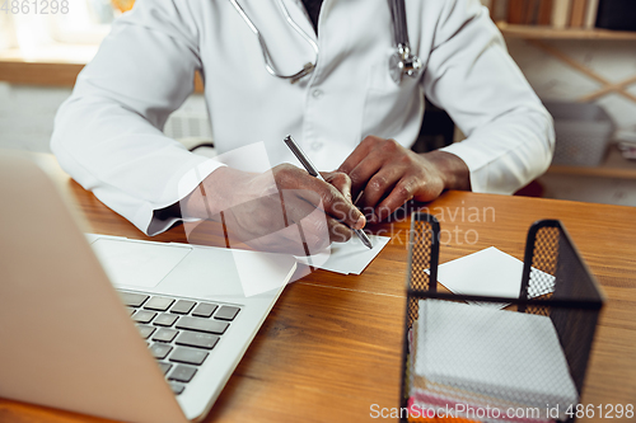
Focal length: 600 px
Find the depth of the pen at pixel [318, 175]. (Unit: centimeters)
56.9
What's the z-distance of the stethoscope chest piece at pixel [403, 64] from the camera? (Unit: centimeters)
77.5
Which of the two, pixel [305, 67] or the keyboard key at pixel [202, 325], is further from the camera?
pixel [305, 67]
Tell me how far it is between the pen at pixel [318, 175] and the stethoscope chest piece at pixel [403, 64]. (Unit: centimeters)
28.0
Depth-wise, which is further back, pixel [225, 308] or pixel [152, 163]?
pixel [152, 163]
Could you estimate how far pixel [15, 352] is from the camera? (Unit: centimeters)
33.3
